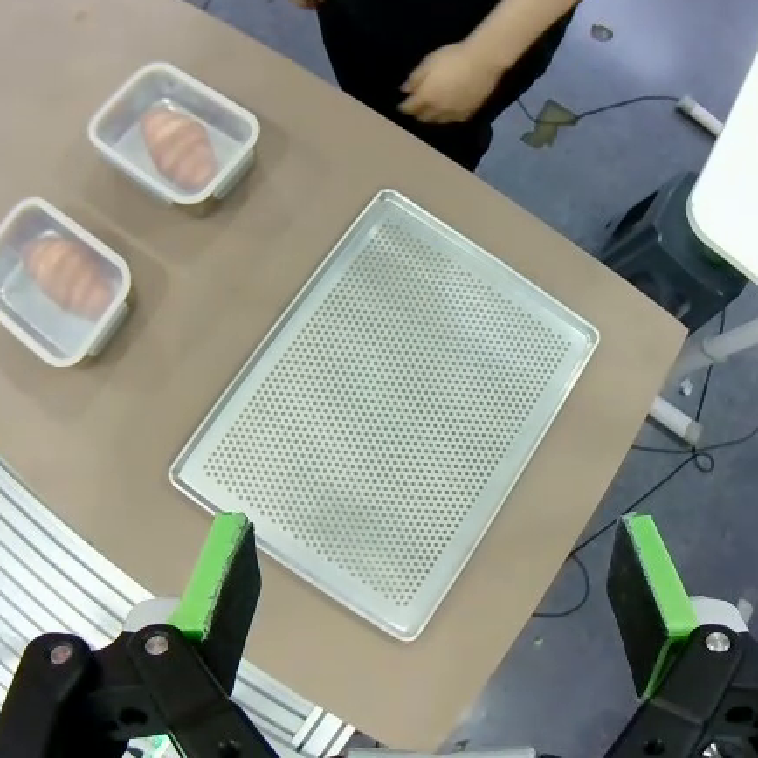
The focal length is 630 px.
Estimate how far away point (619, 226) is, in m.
1.77
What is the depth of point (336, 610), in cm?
61.1
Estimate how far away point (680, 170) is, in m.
1.89
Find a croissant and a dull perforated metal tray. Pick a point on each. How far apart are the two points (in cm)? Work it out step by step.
Croissant: at (177, 138), depth: about 65.6 cm
Dull perforated metal tray: at (386, 416), depth: about 66.4 cm
Offset across the image: about 39.6 cm
Depth offset = 66.4 - 65.6 = 0.8 cm
Total distance = sqrt(offset across the image^2 + depth offset^2) = sqrt(39.6^2 + 0.8^2) = 39.6 cm
